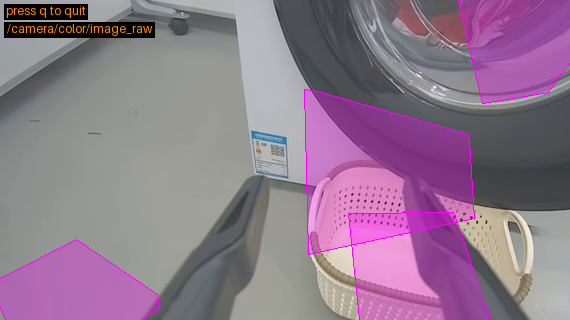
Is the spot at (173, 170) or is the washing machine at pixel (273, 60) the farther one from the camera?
spot at (173, 170)
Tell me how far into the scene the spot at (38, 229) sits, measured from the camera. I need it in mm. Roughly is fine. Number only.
600
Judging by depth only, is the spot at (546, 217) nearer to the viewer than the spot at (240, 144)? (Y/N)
Y
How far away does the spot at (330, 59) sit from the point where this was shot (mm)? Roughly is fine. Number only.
398
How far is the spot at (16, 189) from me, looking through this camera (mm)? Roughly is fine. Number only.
659
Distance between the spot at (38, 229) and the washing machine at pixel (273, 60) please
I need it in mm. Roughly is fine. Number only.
464
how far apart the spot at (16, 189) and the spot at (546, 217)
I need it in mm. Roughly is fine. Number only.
921
